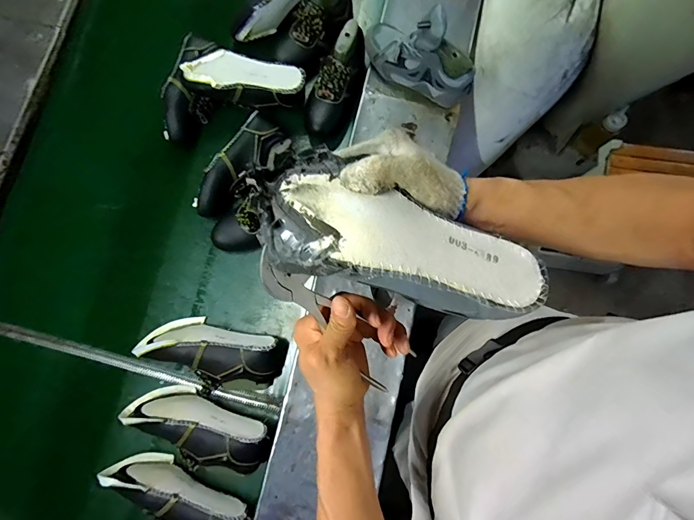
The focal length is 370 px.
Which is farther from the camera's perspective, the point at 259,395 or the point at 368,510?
the point at 259,395

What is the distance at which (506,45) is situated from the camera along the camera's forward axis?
893mm

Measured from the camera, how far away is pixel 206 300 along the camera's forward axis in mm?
861

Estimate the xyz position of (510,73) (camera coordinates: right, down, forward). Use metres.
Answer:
(0.405, -0.463, 0.924)

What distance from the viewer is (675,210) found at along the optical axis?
1.066ft

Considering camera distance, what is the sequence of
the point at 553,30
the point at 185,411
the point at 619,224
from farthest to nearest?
the point at 553,30
the point at 185,411
the point at 619,224

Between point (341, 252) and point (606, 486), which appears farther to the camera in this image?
point (341, 252)

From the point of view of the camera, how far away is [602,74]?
39.44 inches

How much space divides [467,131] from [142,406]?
1041 millimetres

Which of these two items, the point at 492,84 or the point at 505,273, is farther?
the point at 492,84

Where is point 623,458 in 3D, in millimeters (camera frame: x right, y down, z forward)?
(153, 110, 206)

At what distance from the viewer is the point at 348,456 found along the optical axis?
34.7cm

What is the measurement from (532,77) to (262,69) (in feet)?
2.180

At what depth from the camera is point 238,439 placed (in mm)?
728

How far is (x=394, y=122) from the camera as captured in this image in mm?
865

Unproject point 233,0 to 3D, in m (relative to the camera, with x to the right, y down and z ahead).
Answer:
(-0.317, -0.731, 1.044)

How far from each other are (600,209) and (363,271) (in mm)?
230

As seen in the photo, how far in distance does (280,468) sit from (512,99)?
1029 millimetres

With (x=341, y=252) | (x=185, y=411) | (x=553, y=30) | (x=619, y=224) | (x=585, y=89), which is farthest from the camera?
(x=585, y=89)

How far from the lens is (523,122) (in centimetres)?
101.5

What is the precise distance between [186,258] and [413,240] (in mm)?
711

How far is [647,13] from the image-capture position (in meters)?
0.766

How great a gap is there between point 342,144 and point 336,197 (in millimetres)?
618
